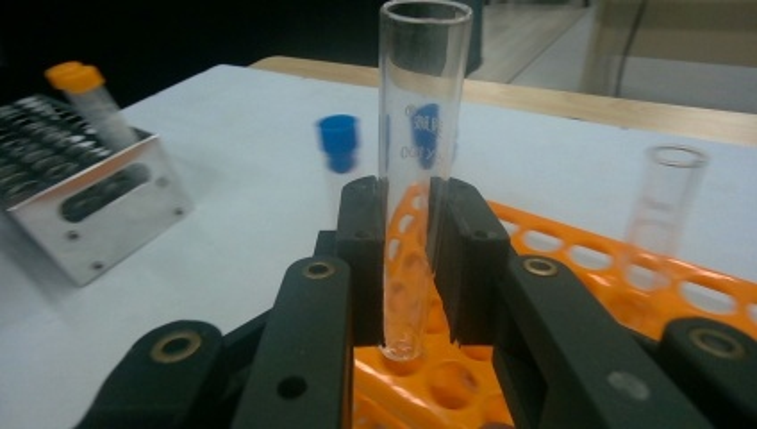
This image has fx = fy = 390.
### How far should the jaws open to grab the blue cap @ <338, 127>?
14mm

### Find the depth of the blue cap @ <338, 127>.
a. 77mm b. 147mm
b.

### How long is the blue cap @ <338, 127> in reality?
22mm

